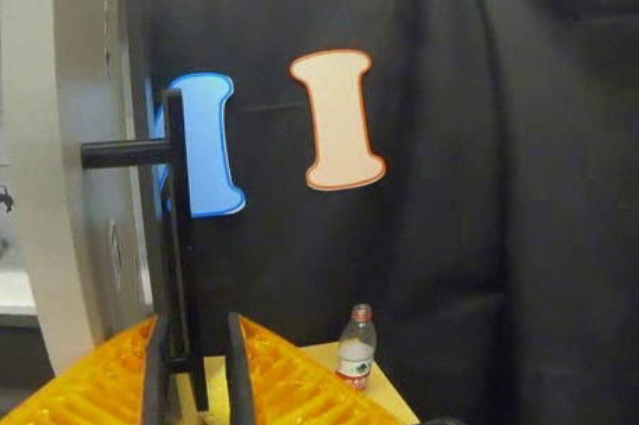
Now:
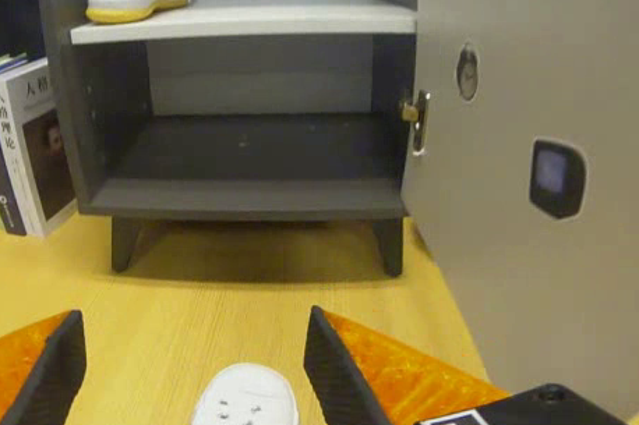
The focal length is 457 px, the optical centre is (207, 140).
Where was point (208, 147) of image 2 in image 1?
[18, 359]
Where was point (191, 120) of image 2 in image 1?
[11, 329]
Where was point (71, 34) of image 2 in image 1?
out of view
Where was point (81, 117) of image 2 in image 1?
out of view
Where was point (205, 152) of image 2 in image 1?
[14, 364]
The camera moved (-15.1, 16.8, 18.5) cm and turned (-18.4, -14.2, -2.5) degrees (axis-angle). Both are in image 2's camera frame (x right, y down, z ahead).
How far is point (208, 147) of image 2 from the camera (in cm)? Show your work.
In image 1: (18, 359)
Lens distortion: too large to triangulate
Depth ≈ 61.2 cm
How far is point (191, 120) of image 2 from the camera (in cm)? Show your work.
In image 1: (11, 329)
Lens distortion: too large to triangulate
Depth ≈ 72.1 cm
